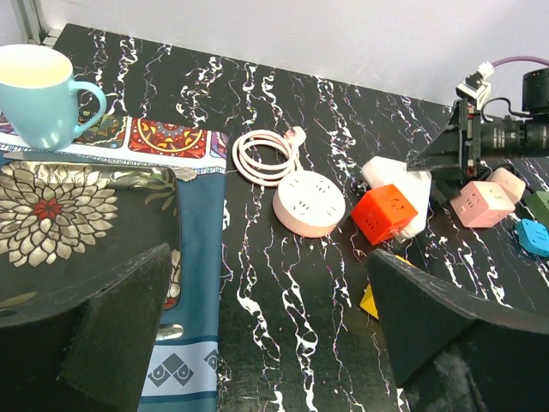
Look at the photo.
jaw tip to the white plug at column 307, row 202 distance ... 0.318 m
